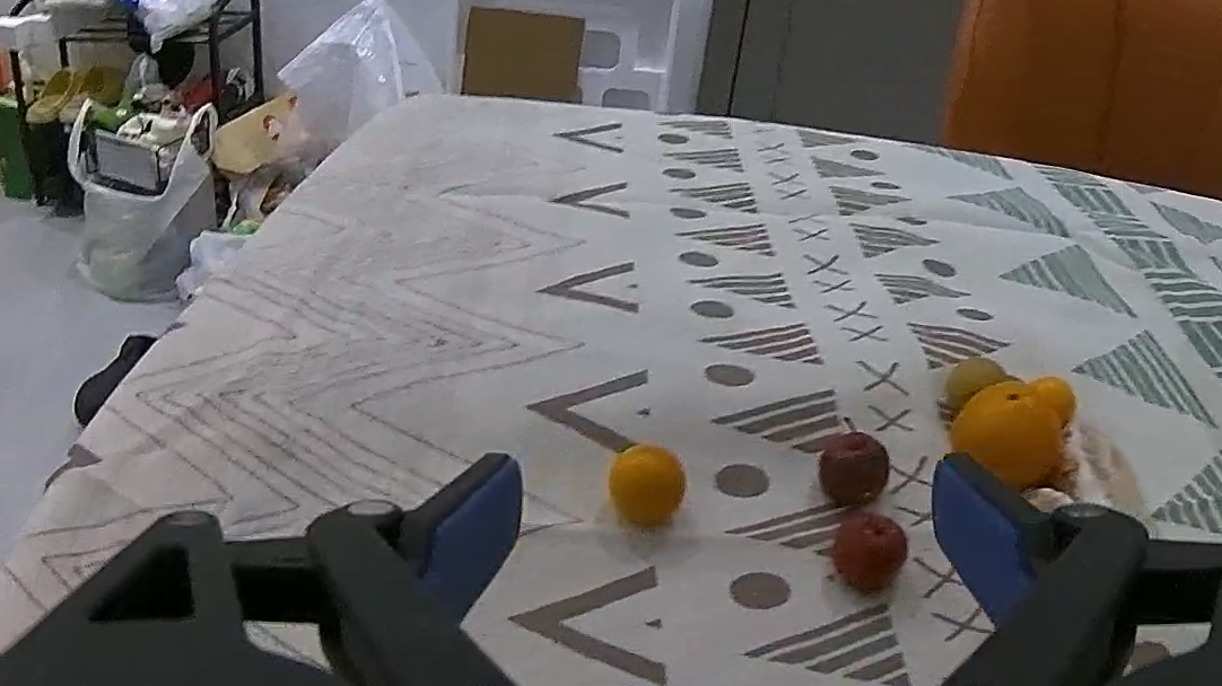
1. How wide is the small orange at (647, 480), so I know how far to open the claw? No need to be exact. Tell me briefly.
roughly 24 millimetres
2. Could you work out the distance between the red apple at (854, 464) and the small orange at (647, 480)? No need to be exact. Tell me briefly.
~71 millimetres
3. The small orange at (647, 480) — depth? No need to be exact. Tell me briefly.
Its depth is about 256 millimetres.
